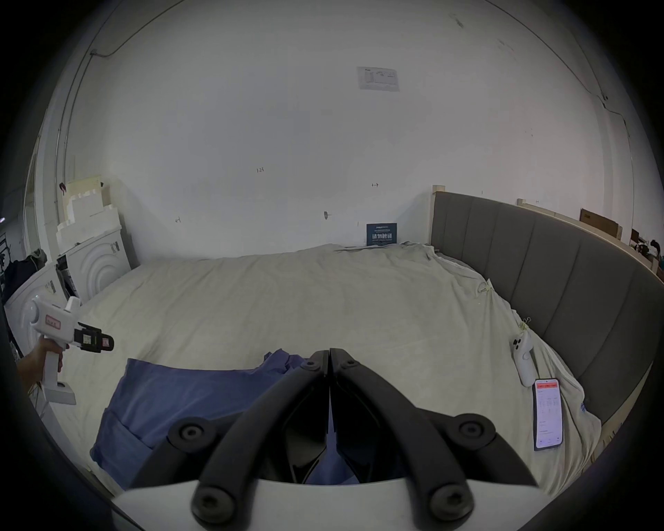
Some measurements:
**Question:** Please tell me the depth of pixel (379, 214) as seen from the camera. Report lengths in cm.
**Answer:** 103.7cm

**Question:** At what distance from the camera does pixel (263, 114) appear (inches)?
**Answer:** 31.6in

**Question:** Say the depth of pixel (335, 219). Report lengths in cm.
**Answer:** 104.5cm

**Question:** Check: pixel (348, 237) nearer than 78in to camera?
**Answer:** Yes

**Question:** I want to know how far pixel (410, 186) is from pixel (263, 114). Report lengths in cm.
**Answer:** 89.7cm

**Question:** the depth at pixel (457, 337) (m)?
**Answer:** 0.380m

